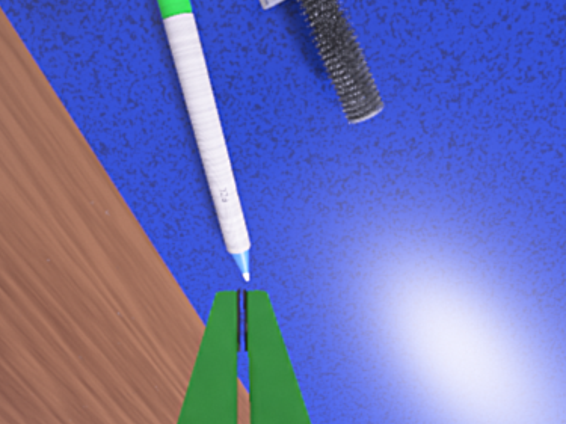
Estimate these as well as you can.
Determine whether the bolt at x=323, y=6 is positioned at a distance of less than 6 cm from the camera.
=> no
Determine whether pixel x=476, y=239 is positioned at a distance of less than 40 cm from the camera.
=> yes
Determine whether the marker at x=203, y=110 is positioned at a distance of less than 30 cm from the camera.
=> yes
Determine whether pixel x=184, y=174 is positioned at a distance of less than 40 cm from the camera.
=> yes
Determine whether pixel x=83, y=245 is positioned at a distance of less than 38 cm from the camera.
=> yes
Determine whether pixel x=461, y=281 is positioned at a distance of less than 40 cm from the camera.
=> yes
